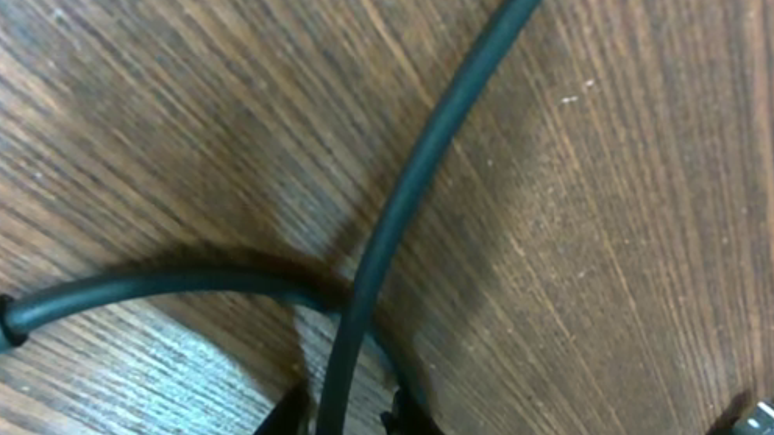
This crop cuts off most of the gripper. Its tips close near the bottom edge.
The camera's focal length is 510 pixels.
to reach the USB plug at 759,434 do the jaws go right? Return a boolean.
true
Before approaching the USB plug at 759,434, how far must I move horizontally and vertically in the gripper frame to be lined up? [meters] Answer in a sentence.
To center the USB plug at 759,434 on the tool axis, the gripper moves 0.123 m to the right and 0.048 m down.
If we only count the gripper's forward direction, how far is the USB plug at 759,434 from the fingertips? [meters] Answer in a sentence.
Counting only the direction the gripper points, the USB plug at 759,434 is ahead of the jaw tips by 0.039 m.
